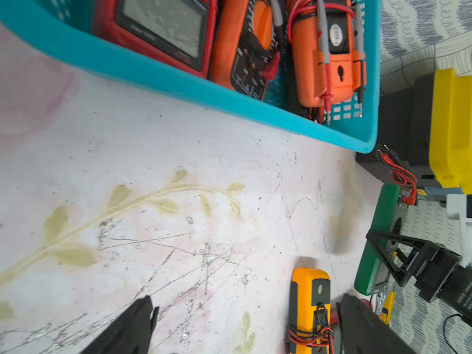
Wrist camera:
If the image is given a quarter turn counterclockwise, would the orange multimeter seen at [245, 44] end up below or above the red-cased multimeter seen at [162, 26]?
above
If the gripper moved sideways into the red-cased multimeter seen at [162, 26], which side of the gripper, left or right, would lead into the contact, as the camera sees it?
left
